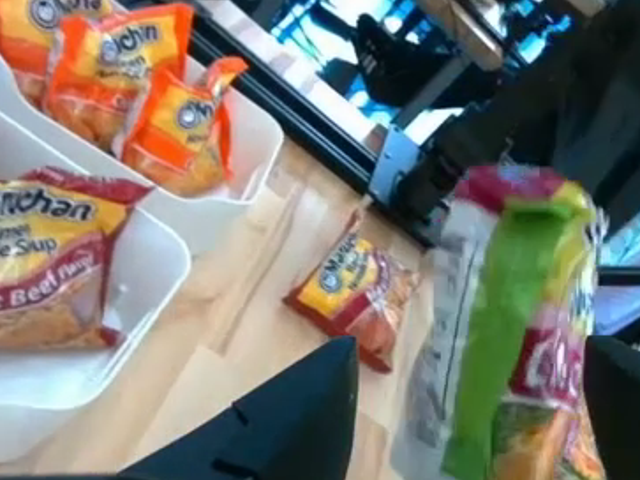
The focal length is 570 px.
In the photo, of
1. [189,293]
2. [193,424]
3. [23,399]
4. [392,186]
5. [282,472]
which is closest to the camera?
[282,472]

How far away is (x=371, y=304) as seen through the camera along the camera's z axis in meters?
0.520

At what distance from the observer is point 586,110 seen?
17.7 centimetres

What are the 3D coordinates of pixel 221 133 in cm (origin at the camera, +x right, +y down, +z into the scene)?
(-8.2, -9.2, 52.0)

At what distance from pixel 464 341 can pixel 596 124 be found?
100 mm

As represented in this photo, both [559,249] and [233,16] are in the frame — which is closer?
[559,249]

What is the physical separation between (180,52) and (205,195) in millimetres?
118

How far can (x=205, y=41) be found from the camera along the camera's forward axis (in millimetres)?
690

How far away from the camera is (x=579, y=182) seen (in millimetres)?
173

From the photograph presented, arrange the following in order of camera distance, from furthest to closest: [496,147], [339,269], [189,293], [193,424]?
[496,147] > [339,269] > [189,293] > [193,424]

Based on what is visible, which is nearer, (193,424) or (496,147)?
(193,424)

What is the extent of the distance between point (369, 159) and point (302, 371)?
67.0 centimetres

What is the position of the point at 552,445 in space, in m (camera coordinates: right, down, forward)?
(0.046, 0.041, 0.106)

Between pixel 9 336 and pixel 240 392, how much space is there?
0.529 feet

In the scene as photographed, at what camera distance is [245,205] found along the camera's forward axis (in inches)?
17.30

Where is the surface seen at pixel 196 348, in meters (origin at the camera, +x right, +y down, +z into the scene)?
(-0.088, 0.080, 0.435)

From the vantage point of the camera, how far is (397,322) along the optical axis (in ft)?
1.756

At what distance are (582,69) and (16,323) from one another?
0.299 meters

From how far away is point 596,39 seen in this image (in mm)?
175

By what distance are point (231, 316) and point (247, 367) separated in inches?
1.80

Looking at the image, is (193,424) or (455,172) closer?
(193,424)

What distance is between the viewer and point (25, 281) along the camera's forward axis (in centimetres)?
31.6

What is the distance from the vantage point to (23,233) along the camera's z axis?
312 mm
